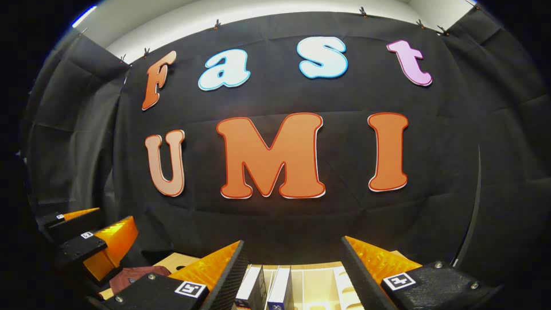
What's the range from the camera to the surface at (391,84) (inches)? Answer in JSON.
Answer: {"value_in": 20.5}
Tell me how far into the scene the surface at (309,121) sits, measured from the camera. I need it in inches. Answer in JSON.
Answer: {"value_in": 21.9}
Which object lies further away from the lens, the surface at (161,237) or the surface at (321,197)? Answer in JSON.
Answer: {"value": "surface at (161,237)"}
Find the depth of the surface at (310,205). I need it in inches. Answer in JSON.
Answer: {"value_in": 22.9}
